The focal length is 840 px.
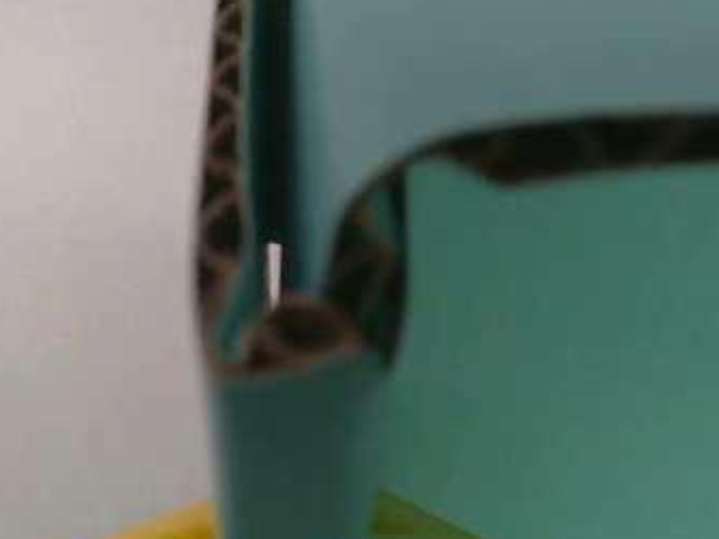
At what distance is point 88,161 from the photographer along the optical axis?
195mm

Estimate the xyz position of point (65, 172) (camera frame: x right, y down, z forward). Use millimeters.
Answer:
(-70, -23, 193)

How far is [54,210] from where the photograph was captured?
0.618ft

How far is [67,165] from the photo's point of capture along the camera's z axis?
0.194 m

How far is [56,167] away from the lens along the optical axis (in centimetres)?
19.3

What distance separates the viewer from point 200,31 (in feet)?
0.713

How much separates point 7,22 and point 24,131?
3.4 centimetres

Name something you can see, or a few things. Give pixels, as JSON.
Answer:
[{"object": "paper box", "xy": [664, 356]}]

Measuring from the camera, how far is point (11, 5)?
207mm

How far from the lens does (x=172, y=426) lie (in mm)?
176

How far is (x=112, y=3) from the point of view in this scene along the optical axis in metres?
0.214

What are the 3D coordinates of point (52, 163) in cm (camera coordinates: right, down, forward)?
(-7.3, -2.5, 19.3)
